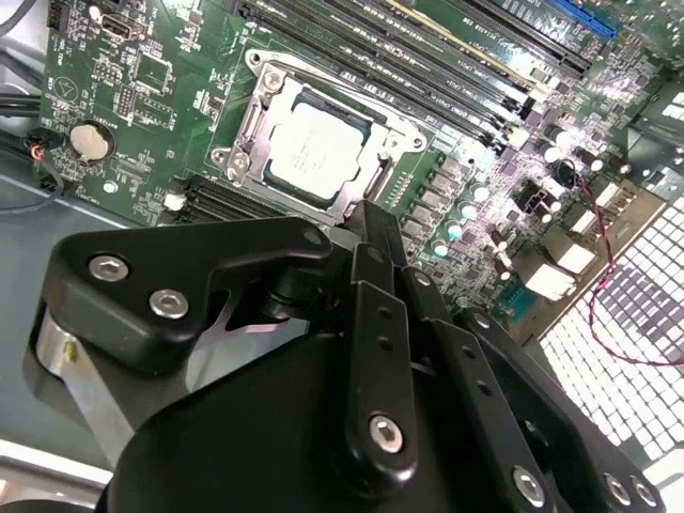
- closer one? the surface at [640, 114] / the surface at [123, 276]
A. the surface at [640, 114]
B. the surface at [123, 276]
- B. the surface at [123, 276]
- Compute the depth of the surface at [137, 294] in camera coordinates.
A. 0.131 m
B. 0.072 m
- B. 0.072 m
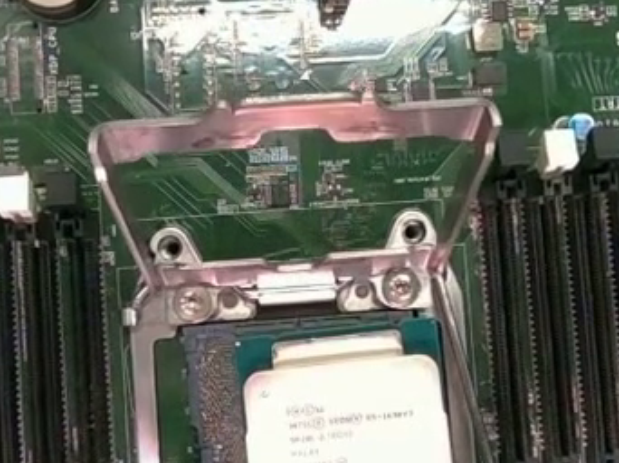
- Compute the depth of the surface at [227, 438] in camera coordinates.
A. 0.040 m
B. 0.020 m
C. 0.080 m
D. 0.160 m
- D. 0.160 m
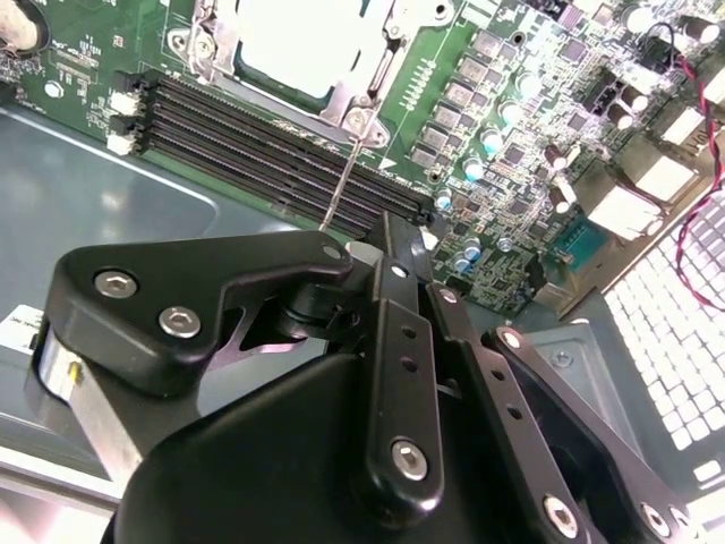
- Compute the depth of the surface at [404, 387] in camera coordinates.
A. 0.132 m
B. 0.077 m
- B. 0.077 m
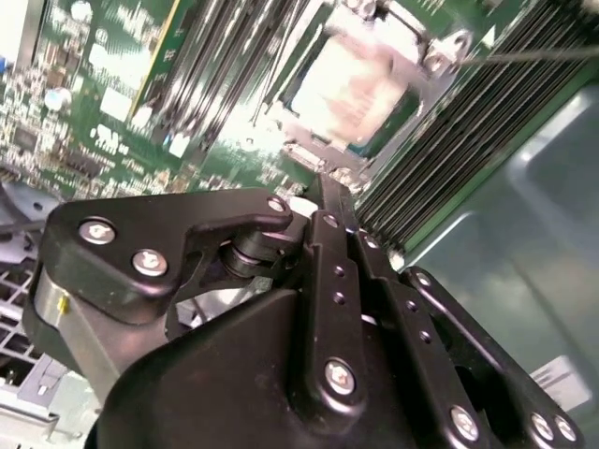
- Compute the depth of the surface at [310, 339] in camera coordinates.
A. 0.102 m
B. 0.214 m
C. 0.148 m
D. 0.070 m
- D. 0.070 m
